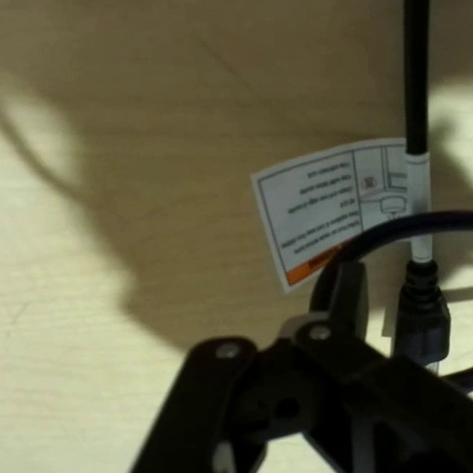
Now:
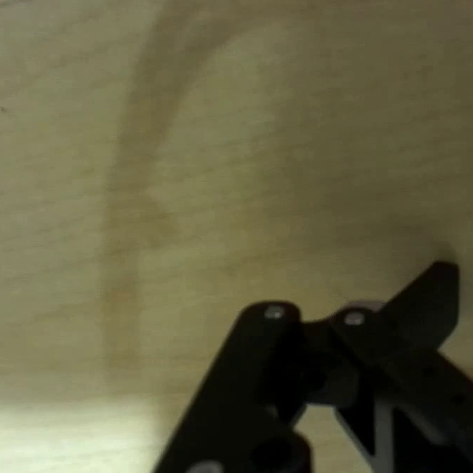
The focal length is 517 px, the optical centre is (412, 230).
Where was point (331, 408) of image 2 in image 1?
on the gripper
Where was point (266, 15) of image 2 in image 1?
out of view
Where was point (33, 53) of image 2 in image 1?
out of view
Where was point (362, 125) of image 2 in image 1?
out of view
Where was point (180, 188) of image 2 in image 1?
out of view
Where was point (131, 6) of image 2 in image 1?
out of view
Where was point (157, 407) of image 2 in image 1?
[24, 148]
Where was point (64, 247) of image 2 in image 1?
out of view
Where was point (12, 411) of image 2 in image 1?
out of view
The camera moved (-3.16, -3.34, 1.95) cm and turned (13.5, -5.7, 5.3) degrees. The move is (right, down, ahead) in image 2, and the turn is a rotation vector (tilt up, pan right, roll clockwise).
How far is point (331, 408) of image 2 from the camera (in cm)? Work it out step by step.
Match in image 1: it moves with the camera, so can't triangulate
Depth by eye ≈ 11.8 cm
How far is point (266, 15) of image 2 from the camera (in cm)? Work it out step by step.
Match in image 1: out of view, so can't triangulate
Depth by eye ≈ 13.6 cm
